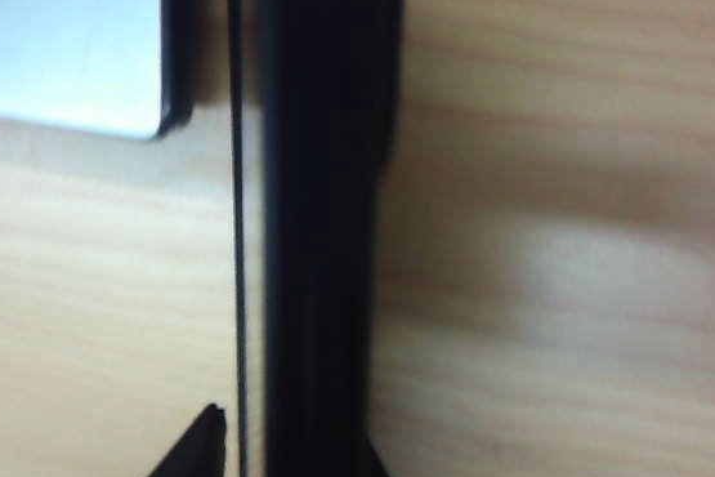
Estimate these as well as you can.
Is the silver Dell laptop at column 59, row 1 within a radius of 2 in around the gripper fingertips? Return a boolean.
False
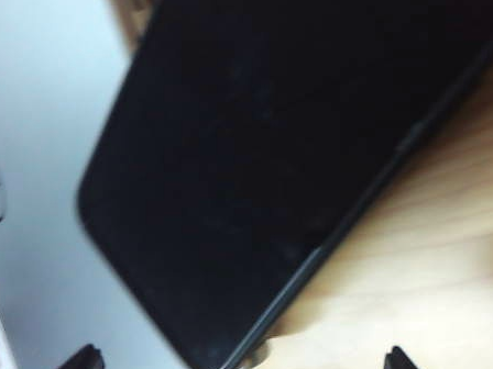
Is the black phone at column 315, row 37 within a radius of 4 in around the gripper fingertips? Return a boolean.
True
